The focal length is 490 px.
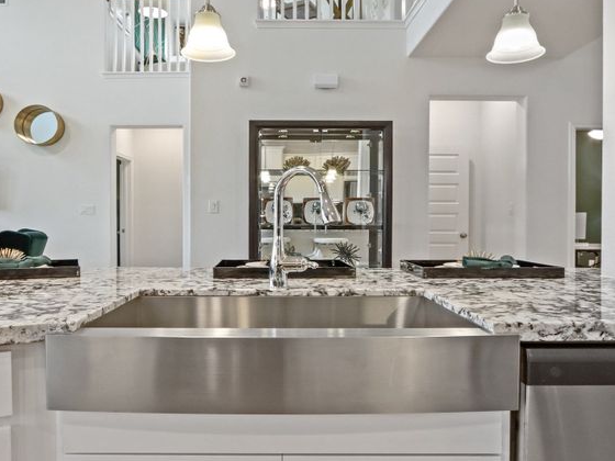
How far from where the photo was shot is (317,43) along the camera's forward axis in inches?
164

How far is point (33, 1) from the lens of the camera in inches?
217

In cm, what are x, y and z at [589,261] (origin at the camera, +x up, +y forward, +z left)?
(-35, 561, -312)

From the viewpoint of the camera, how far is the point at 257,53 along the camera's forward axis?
13.5ft

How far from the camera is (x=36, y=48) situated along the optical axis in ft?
18.0

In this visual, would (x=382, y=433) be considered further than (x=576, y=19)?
No

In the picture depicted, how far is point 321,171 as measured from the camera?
13.9ft

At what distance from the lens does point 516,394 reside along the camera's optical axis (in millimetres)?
969

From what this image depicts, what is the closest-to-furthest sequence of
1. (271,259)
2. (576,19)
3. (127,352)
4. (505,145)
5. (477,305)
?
1. (127,352)
2. (477,305)
3. (271,259)
4. (576,19)
5. (505,145)

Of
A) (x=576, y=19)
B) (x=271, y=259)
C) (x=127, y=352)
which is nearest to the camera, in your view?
(x=127, y=352)

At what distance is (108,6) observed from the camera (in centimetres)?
547

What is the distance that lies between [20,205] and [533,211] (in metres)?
5.37

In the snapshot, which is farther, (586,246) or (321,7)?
(586,246)

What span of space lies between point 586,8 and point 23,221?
5706mm

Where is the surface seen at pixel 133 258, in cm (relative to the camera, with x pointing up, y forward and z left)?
(-43, 740, 267)

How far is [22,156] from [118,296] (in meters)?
5.17

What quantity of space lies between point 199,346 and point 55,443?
13.6 inches

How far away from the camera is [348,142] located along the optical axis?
423cm

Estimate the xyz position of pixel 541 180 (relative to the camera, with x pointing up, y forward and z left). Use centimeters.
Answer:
(43, 429, -200)

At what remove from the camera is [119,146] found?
6.41m

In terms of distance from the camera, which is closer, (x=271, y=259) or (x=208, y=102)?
(x=271, y=259)

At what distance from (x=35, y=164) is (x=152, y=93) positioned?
1.57 m

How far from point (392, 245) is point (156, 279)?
9.11 feet
